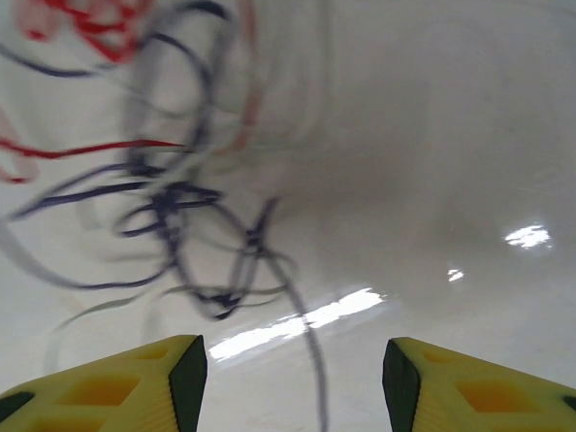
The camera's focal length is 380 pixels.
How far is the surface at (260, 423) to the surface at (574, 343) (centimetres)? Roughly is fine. Straight line: 11 cm.
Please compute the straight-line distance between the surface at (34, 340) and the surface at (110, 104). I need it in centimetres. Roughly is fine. ~11 cm
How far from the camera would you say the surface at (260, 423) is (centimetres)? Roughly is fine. Estimated at 15 cm.
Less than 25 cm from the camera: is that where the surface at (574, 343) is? yes
